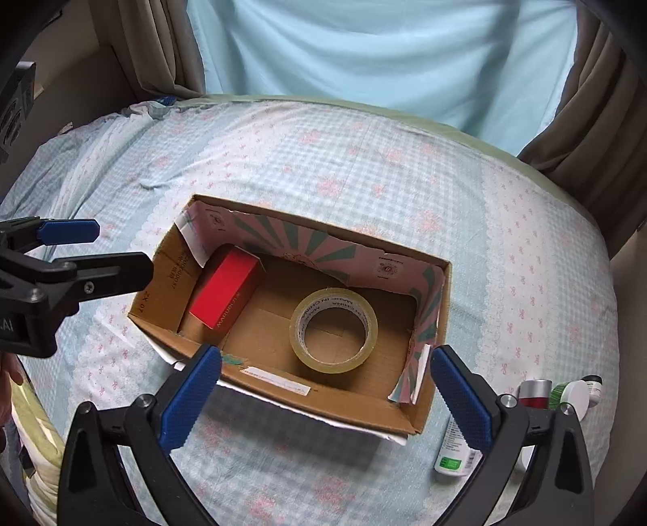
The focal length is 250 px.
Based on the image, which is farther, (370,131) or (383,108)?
(383,108)

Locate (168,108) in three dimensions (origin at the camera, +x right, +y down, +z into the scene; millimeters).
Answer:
(-537, -581, 577)

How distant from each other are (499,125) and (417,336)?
0.795 meters

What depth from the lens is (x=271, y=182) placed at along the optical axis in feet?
1.314

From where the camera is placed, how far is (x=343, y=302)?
0.286m

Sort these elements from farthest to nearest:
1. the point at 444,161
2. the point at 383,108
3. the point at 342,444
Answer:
1. the point at 383,108
2. the point at 444,161
3. the point at 342,444

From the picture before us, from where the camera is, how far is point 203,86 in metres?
0.744

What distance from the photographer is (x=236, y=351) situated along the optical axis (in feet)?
0.945

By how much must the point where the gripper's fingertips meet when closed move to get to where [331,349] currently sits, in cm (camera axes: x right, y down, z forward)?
(0.8, 4.9, 15.8)

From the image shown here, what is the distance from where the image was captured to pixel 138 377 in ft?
0.869

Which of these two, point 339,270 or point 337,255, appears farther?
point 339,270

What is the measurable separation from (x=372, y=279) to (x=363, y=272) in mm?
18

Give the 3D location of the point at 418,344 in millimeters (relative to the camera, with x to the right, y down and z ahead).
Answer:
(99, 71, 240)

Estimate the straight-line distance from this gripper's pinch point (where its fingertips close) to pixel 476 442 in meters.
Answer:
0.089

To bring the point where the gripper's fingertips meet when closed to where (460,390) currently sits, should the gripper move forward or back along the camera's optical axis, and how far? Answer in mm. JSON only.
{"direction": "back", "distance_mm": 52}

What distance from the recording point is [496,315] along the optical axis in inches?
11.47

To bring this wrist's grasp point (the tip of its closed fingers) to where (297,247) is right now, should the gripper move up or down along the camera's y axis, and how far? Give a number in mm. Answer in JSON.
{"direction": "up", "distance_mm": 72}

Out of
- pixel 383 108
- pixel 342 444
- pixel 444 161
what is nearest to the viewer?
pixel 342 444

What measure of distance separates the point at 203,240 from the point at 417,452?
388 millimetres

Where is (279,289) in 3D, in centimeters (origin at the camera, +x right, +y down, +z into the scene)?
(-5.8, 1.6, 31.9)

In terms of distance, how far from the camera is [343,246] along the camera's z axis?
0.250 m

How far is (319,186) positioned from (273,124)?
245mm

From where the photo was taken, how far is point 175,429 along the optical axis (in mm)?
61

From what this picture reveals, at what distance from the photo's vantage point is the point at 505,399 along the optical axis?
0.062 metres

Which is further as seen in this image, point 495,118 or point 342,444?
point 495,118

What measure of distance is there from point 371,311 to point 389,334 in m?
0.052

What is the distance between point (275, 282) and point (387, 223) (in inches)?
7.25
